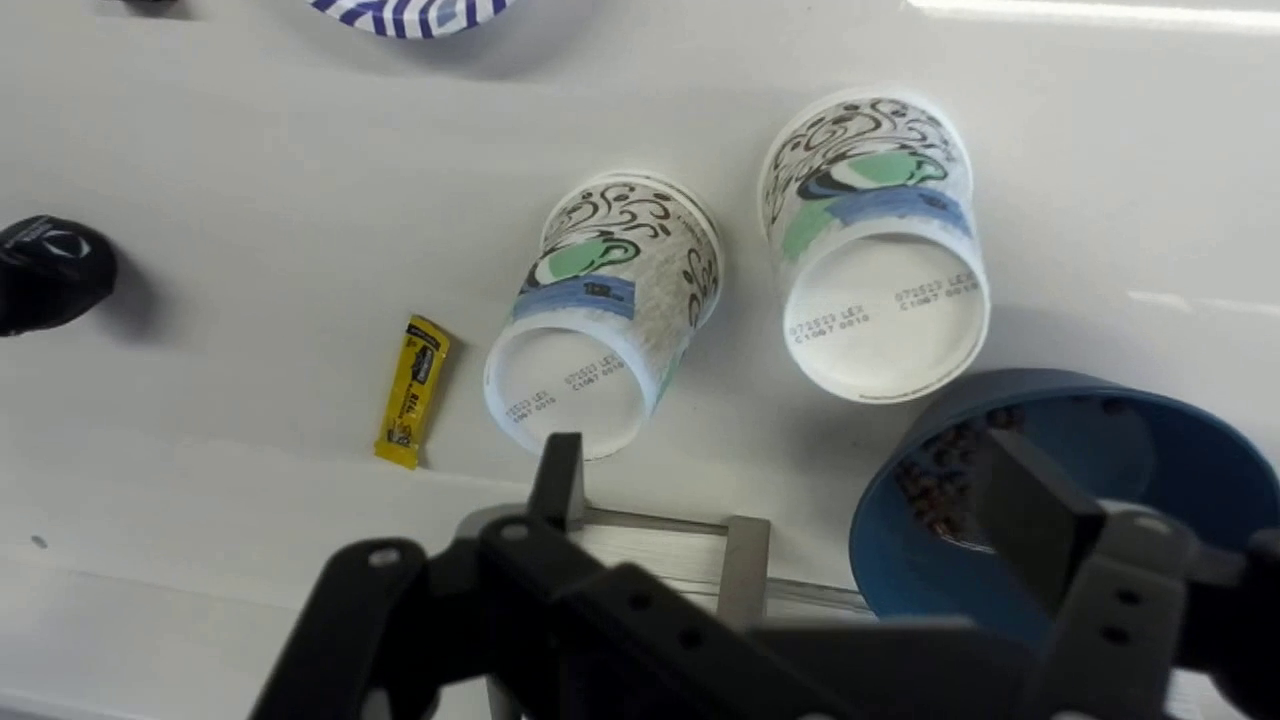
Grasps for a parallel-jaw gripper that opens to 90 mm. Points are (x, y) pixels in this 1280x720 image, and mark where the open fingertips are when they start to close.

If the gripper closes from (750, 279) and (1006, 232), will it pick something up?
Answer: Yes

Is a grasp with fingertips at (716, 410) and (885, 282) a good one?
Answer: No

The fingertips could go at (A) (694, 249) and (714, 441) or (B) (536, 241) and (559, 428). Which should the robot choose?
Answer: B

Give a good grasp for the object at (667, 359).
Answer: [[490, 290], [696, 383]]

